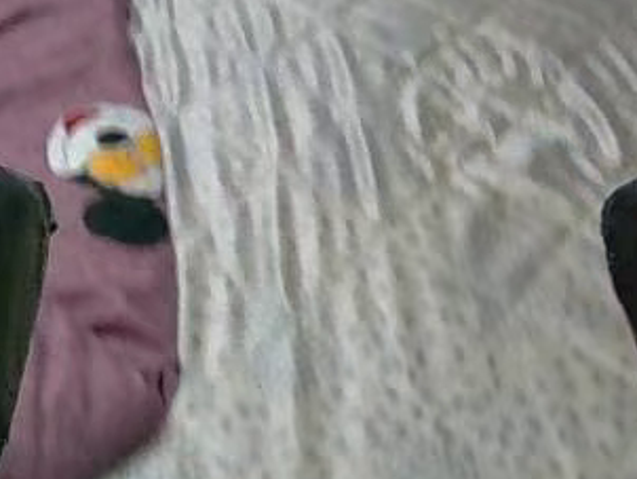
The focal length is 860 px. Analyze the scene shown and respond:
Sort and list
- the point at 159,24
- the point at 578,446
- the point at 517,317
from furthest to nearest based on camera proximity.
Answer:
the point at 159,24, the point at 517,317, the point at 578,446

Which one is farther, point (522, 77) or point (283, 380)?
point (522, 77)

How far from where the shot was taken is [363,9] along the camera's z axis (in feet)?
2.615

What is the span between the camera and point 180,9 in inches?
29.65

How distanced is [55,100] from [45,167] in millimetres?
71

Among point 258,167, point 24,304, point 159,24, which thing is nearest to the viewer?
point 24,304

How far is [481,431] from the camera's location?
0.502 m

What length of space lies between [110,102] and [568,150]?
0.359 m

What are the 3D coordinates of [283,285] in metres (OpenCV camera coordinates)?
(-0.023, 0.029, 0.553)

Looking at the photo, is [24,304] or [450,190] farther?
[450,190]

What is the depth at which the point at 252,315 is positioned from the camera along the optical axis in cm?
53.4

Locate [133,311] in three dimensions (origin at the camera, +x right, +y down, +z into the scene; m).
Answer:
(-0.104, 0.040, 0.484)

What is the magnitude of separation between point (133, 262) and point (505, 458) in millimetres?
237

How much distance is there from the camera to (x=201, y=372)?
0.500m

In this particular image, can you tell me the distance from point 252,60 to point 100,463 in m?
0.387

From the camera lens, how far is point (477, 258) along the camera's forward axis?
59.4 cm

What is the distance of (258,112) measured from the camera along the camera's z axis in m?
0.669

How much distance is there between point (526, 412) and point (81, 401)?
0.828ft

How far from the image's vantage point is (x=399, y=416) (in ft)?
1.640

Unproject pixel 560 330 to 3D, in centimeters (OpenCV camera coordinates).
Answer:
(15.1, 5.6, 56.2)

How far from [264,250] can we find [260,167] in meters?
0.079

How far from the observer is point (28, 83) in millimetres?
610

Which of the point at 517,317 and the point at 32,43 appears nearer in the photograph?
the point at 517,317
